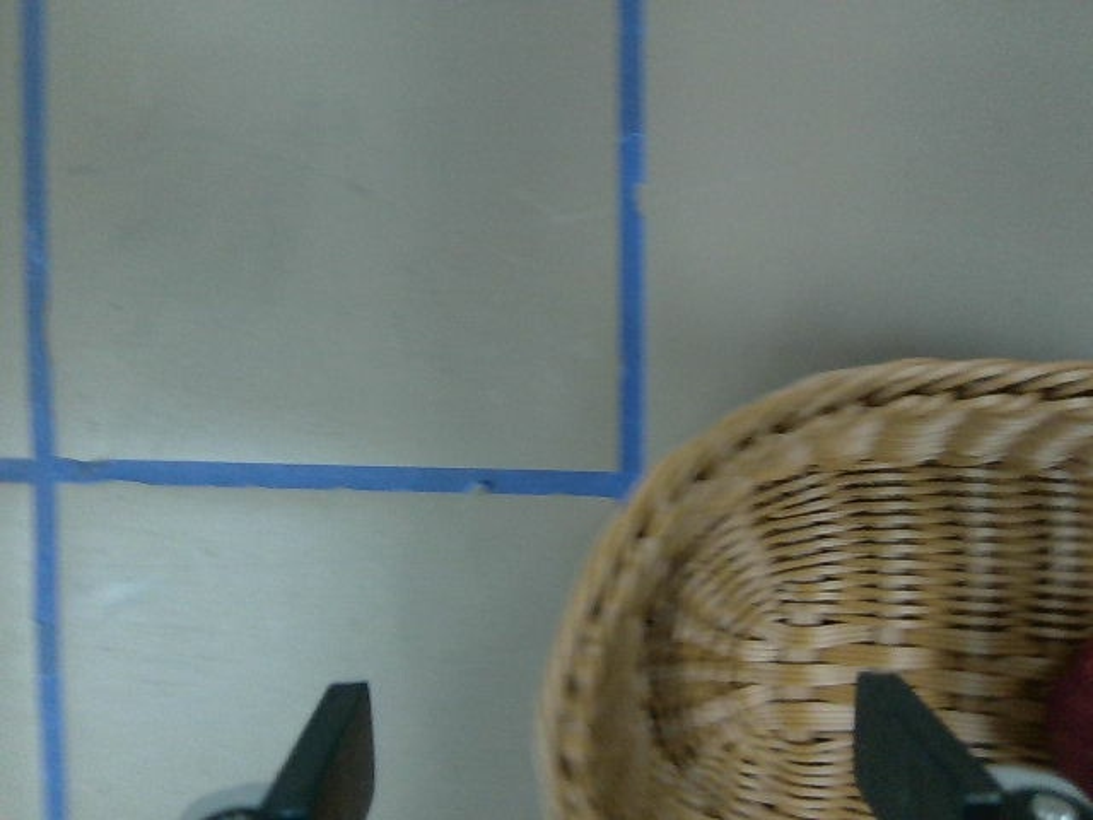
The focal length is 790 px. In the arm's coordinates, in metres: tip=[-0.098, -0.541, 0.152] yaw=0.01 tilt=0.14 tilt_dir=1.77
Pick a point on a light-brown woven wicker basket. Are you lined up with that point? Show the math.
Light-brown woven wicker basket: pixel (890, 516)
Where the gripper would land: (597, 606)
Error right in the image: about 0.111 m
Error up in the image: about 0.019 m
Image right, in the arm's axes = (cos(yaw), sin(yaw)) = (cos(0.01), sin(0.01)) = (1.000, 0.010)
Image up, in the arm's axes = (-sin(yaw), cos(yaw)) = (-0.010, 1.000)
Move = error right * image right + error up * image up = 0.111 * (1.000, 0.010) + 0.019 * (-0.010, 1.000) = (0.111, 0.020) m
Goal = tip + move = (-0.098, -0.541) + (0.111, 0.020) = (0.013, -0.521) m
Length of the move = sqrt(0.111^2 + 0.020^2) = 0.113 m
Lined up (within 0.02 m)? 0.113 >= 0.02, so no
